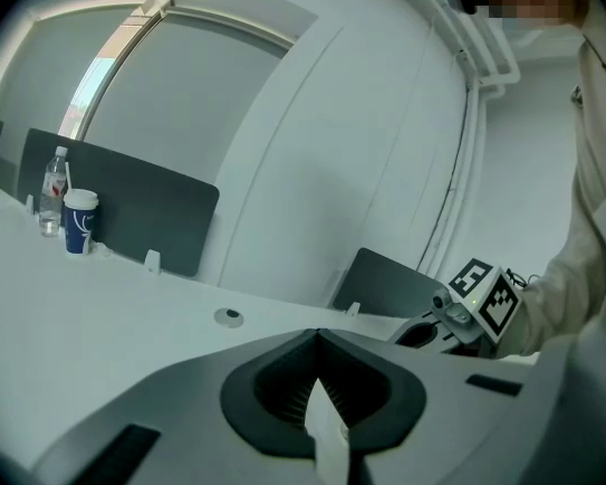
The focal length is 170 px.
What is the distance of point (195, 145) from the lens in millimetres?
465

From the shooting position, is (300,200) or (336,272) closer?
(300,200)

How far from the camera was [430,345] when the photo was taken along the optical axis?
0.147 m

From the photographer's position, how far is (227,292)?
42.9 centimetres

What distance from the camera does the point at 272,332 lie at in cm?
34.5

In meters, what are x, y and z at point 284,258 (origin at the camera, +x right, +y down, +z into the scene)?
(-0.065, 0.055, 0.572)

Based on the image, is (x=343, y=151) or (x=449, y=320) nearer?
(x=449, y=320)

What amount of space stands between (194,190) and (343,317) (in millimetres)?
569

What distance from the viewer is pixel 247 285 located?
54.7 centimetres

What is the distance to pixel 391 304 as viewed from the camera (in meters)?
0.662

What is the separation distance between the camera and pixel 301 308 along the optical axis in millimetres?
500

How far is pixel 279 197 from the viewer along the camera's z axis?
51.8 centimetres

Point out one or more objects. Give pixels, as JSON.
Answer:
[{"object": "water bottle", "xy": [54, 191]}]

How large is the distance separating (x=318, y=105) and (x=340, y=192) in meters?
0.312

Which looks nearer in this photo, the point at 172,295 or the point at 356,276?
the point at 172,295

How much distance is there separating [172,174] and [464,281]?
0.560 meters

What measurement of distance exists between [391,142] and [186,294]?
0.882m

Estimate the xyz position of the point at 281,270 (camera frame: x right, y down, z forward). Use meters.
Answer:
(-0.074, 0.098, 0.578)
